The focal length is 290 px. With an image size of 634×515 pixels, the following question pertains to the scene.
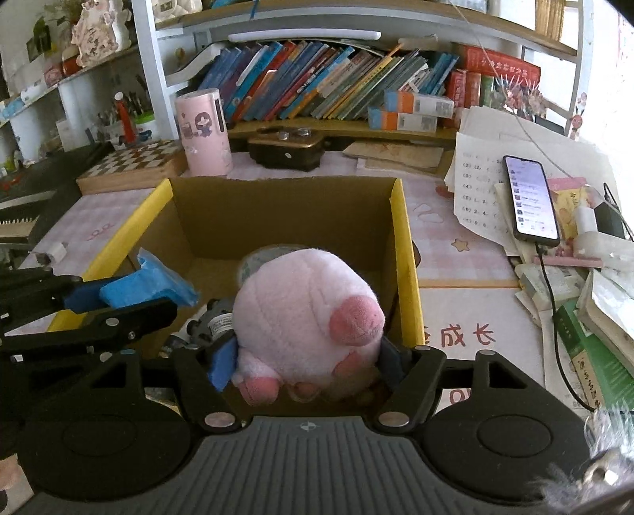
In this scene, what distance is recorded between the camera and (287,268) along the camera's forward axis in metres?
0.126

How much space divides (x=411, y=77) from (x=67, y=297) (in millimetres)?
676

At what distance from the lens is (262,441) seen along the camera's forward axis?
0.050 m

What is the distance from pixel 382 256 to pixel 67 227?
59.7 cm

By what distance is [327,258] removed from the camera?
0.418ft

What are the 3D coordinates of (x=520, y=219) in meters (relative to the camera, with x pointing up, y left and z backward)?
(0.059, -0.290, -0.323)

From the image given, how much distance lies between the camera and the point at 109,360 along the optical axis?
0.237 ft

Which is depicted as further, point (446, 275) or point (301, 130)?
point (301, 130)

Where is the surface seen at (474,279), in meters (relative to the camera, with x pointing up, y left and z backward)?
(-0.018, -0.198, -0.311)

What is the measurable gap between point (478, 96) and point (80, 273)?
2.754 ft

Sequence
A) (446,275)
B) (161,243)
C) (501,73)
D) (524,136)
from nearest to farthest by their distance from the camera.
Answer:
(161,243)
(446,275)
(524,136)
(501,73)

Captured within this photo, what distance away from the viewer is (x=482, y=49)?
1.469 feet

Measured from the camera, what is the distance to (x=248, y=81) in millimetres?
570

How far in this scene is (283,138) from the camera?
49.4cm

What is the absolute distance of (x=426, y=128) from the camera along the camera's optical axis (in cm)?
54.5

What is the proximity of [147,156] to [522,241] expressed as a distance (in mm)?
695

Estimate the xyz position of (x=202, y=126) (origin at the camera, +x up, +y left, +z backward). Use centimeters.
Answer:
(23.4, 17.8, -44.5)

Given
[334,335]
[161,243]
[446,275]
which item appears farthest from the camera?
[446,275]

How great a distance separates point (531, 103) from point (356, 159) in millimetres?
451

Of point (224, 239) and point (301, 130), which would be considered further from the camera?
point (301, 130)

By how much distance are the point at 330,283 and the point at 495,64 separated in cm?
70.4

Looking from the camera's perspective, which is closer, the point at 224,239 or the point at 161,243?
the point at 161,243

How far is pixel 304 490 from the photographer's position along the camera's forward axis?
0.125ft
